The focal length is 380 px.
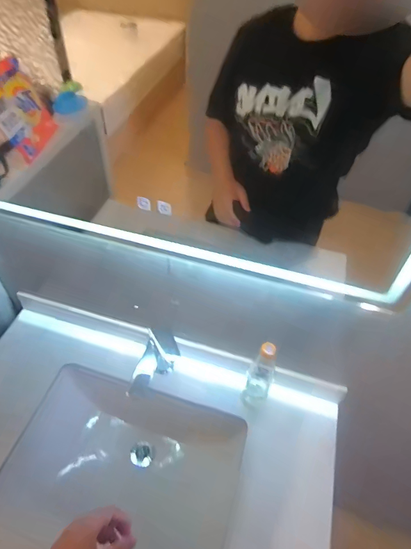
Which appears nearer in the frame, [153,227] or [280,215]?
[280,215]

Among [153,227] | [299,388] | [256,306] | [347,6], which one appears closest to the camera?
[256,306]

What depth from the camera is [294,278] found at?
67.2cm

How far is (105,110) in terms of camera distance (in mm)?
2413

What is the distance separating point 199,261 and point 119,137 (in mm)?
2060

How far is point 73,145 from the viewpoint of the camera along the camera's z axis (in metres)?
1.019

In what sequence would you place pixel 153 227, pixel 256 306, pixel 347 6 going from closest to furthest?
pixel 256 306 → pixel 347 6 → pixel 153 227

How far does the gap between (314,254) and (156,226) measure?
0.511 meters

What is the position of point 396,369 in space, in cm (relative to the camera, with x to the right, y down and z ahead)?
(32.4, 15.9, 65.3)

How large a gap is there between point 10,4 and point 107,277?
68.6 cm

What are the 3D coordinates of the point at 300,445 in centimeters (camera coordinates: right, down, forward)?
(19.3, 34.5, 79.0)

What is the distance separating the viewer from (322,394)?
854 millimetres

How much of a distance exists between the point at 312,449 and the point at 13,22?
44.90 inches

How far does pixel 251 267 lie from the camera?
2.290ft

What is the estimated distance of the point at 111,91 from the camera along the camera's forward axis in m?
2.557

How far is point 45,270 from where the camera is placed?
3.244 ft

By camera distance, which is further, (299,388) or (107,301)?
(107,301)

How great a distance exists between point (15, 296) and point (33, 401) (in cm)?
27.1

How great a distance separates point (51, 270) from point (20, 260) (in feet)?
0.288

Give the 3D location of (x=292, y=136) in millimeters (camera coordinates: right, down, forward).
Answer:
(195, -308, 822)

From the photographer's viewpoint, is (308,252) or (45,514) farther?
(308,252)

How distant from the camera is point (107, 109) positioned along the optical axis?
2.429 metres

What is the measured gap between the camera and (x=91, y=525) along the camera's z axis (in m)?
0.515
